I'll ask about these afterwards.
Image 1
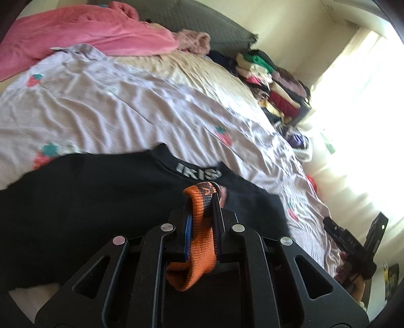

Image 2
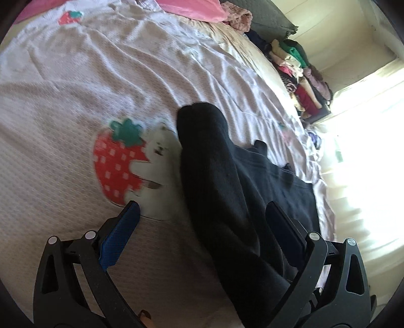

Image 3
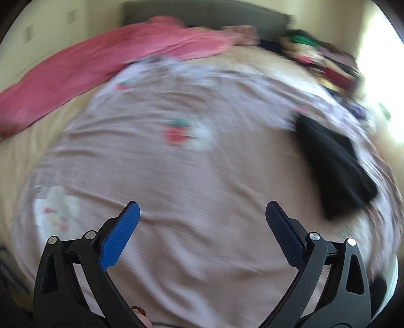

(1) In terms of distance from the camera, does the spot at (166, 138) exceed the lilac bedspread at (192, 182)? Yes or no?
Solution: yes
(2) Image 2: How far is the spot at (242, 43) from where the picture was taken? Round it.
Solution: 80 centimeters
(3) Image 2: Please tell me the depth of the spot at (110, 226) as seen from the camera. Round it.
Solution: 7 centimeters
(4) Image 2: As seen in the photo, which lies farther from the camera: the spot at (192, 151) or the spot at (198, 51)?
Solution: the spot at (198, 51)
